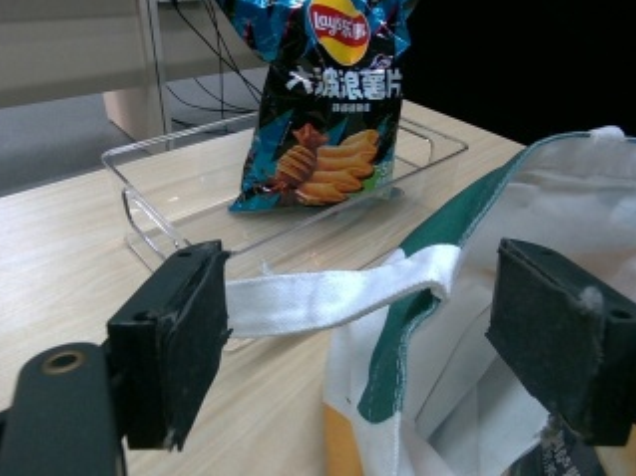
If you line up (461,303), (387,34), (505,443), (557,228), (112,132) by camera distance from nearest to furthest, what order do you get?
(505,443)
(557,228)
(461,303)
(387,34)
(112,132)

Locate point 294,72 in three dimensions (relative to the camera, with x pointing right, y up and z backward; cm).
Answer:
(-1.7, 12.1, -31.6)

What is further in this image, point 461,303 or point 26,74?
point 26,74

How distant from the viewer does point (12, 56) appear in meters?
1.25

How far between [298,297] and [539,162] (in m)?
0.16

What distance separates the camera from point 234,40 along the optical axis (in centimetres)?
165.9

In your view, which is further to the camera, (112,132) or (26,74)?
(112,132)

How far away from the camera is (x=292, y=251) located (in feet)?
1.18

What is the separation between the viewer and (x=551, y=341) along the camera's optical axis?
79 millimetres

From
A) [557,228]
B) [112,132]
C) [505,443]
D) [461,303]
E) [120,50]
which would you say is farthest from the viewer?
[112,132]

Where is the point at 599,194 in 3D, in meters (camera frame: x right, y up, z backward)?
(0.181, 0.028, -0.273)

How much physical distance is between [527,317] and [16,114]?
2455mm

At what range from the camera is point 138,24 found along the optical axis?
4.652 feet

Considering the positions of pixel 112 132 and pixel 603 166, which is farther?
pixel 112 132

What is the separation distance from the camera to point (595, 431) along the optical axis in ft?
0.23

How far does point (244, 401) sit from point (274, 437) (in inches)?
1.09

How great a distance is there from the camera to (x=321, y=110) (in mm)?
327

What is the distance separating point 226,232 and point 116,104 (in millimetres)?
1797

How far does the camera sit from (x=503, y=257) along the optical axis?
0.308 feet

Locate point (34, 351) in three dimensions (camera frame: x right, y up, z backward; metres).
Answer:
(-0.172, -0.069, -0.265)

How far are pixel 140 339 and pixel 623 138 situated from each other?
11.11 inches

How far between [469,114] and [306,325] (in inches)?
45.93

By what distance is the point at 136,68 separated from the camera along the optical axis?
1.49 meters
